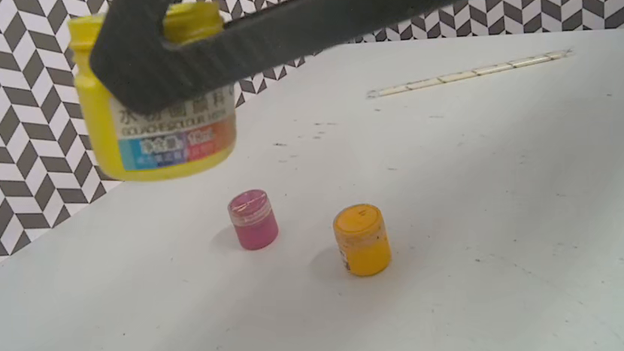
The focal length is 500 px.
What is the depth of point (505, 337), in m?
0.261
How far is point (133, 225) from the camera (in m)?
0.487
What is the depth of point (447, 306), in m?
0.287
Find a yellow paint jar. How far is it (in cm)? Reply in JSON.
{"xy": [154, 131], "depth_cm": 10.7}
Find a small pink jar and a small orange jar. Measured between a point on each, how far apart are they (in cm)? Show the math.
Small pink jar: at (252, 218), depth ≈ 39.4 cm
Small orange jar: at (365, 240), depth ≈ 32.4 cm
Gap in the image plane ≈ 7.5 cm
Depth gap = 39.4 − 32.4 = 7.0 cm
Distance = √(gap in the image plane² + depth gap²) = √(7.5² + 7.0²) = 10.3 cm
